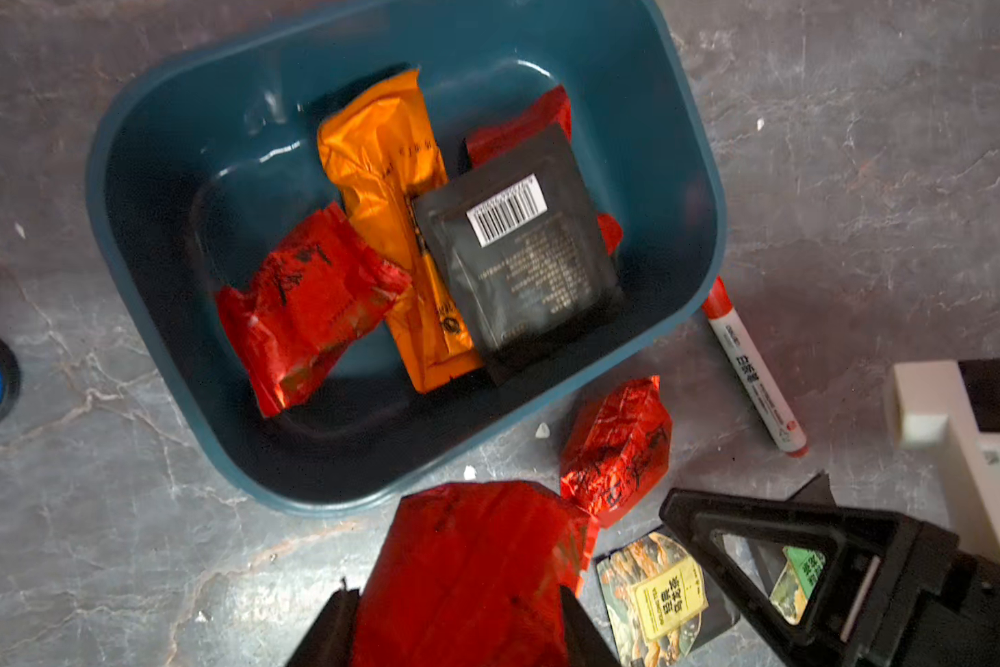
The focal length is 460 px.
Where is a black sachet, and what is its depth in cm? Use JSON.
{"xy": [515, 261], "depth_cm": 21.3}
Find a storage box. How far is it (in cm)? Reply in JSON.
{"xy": [508, 25], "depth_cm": 22.5}
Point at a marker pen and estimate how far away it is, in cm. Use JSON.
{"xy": [751, 374], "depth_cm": 28.9}
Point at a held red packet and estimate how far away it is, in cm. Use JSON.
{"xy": [476, 538], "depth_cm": 8.4}
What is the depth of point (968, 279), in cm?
36.0
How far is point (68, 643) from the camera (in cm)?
20.5
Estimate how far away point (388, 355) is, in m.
0.238
